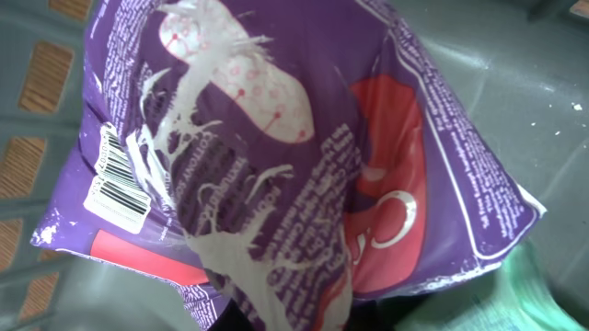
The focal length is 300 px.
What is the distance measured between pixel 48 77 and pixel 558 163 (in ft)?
0.602

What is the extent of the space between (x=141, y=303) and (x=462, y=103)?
0.185m

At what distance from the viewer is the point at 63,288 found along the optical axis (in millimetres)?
155

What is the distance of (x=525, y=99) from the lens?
0.108 meters

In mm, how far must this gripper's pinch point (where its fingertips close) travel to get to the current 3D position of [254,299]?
38

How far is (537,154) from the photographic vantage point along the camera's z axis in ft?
0.358

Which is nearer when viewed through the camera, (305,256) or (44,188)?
(305,256)

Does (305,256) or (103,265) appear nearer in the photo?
(305,256)

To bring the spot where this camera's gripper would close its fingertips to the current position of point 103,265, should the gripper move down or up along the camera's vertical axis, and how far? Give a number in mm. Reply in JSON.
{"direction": "down", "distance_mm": 20}

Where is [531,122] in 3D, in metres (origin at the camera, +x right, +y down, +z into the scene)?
(0.086, -0.016, 0.109)

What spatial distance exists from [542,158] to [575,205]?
2.0 centimetres

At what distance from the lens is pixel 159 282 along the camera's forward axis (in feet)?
0.512

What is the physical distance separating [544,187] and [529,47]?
0.050 m

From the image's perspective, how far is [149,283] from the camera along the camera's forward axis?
0.158m

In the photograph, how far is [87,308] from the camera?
0.167 meters

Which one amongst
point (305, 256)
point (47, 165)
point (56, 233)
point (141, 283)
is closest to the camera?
point (305, 256)

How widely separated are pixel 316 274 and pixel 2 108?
11.3cm

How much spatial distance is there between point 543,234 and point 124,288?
198 mm

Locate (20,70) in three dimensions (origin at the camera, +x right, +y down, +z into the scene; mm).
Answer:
(-88, -31, 95)

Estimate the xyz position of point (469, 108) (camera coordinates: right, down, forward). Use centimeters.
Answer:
(6.7, -2.3, 11.4)

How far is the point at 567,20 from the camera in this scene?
0.288 ft

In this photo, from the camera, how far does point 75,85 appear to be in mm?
111

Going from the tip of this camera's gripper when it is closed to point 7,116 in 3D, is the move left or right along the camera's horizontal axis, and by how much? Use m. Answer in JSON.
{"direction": "left", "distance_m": 0.095}

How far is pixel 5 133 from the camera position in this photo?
0.330 ft

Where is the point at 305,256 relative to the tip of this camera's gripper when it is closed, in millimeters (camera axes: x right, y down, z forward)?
(3, -15, -34)

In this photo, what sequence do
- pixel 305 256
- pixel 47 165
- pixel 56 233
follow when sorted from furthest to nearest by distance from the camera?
pixel 47 165 → pixel 56 233 → pixel 305 256
